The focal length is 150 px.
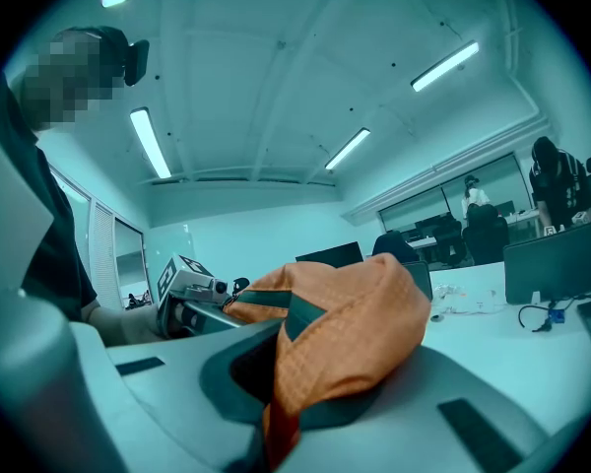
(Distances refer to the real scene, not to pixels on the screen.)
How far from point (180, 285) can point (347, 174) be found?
4.639m

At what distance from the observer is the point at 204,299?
0.175m

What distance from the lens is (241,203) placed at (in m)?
3.099

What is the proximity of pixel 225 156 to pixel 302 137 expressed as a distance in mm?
1586

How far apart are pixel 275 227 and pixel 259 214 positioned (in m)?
0.444

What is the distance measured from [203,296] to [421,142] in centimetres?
400.7

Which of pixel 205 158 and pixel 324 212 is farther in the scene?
pixel 324 212

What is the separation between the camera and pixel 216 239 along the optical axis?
2672 millimetres

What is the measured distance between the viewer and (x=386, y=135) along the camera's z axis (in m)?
2.731

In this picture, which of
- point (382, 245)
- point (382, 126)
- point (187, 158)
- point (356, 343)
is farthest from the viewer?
point (382, 126)

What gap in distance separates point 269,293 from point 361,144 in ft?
12.836

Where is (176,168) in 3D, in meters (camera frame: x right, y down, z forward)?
(-2.377, -1.390, 2.388)

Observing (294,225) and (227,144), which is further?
(294,225)

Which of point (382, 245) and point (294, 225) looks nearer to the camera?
point (382, 245)

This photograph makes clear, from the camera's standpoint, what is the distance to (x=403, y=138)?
2.539 m

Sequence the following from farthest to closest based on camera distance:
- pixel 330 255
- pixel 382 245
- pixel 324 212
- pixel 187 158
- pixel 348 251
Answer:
pixel 324 212 > pixel 187 158 > pixel 382 245 > pixel 330 255 > pixel 348 251

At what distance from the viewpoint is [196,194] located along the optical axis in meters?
2.762

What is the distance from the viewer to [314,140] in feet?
9.172

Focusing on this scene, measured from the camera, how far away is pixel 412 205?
9.971 ft

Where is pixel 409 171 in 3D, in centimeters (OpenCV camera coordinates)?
(248.6, -143.2, 266.1)

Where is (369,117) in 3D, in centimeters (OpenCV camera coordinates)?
(139.5, -225.3, 221.9)

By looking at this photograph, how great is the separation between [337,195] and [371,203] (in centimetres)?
116.2

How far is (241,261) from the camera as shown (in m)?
2.737
